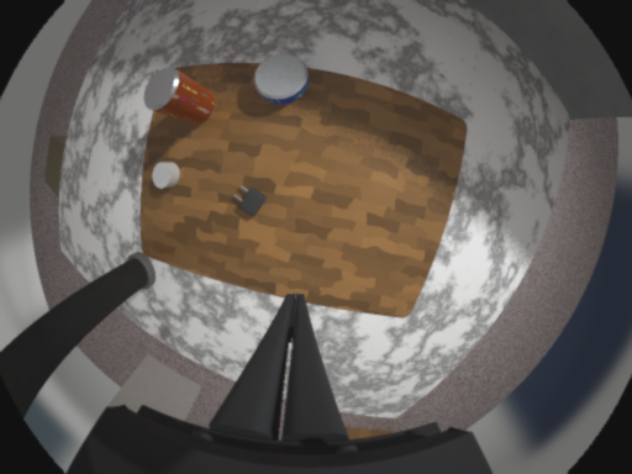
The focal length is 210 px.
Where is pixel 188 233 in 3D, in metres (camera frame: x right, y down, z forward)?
(-0.246, -0.006, 0.363)

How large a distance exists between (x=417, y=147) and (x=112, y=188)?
2.160 ft

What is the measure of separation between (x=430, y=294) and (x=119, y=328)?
2882 mm

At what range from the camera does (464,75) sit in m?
0.26

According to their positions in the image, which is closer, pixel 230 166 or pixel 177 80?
pixel 177 80

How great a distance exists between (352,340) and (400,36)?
62.3cm

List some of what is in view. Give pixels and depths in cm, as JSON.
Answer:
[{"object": "charger", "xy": [252, 200], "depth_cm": 32.8}, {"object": "can", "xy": [282, 79], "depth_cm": 25.7}, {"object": "cylinder", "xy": [166, 174], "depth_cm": 30.4}]

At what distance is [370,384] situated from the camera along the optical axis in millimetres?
468

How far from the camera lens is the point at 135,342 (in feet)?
5.14

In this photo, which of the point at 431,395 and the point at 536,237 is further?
the point at 431,395

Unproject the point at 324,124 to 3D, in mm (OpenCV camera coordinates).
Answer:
(13, -179, 308)

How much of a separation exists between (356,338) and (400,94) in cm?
48.2

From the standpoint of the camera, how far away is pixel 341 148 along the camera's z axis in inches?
12.53

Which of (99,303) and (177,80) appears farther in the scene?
(99,303)

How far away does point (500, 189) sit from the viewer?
0.32m

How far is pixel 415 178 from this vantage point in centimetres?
32.7

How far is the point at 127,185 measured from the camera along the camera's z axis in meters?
0.34

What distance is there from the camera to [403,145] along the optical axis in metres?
0.31
